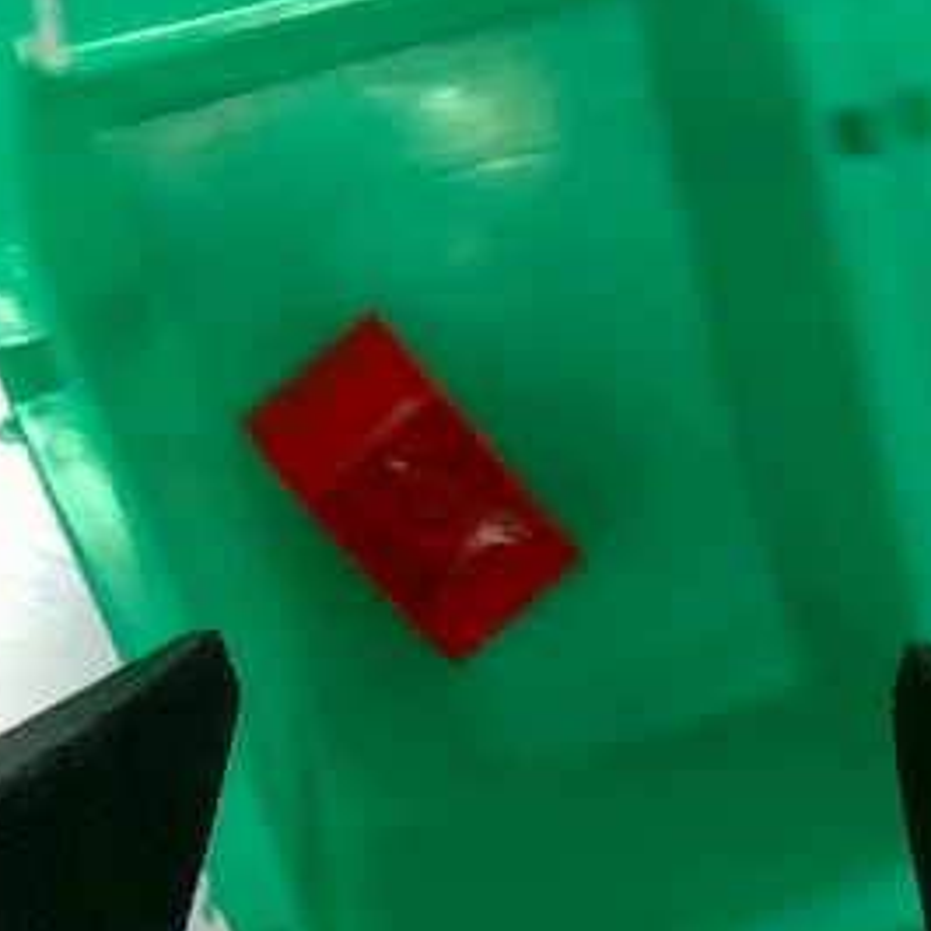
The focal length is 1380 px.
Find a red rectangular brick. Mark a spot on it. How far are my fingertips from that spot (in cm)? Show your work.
Where the fingertips would meet: pixel (556, 662), depth ~ 14.9 cm
Red rectangular brick: pixel (414, 484), depth ~ 24.1 cm
Ahead = object depth - fingertip depth = 24.1 - 14.9 = 9.2 cm
Right of the fingertips ~ -2.9 cm
Down from the fingertips ~ -2.0 cm
Distance = sqrt(ahead**2 + right**2 + down**2) = sqrt(9.2**2 + (-2.9)**2 + (-2.0)**2) = 9.9 cm
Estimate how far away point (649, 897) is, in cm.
22.9
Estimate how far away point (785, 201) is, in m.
0.204
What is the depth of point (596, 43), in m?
0.250
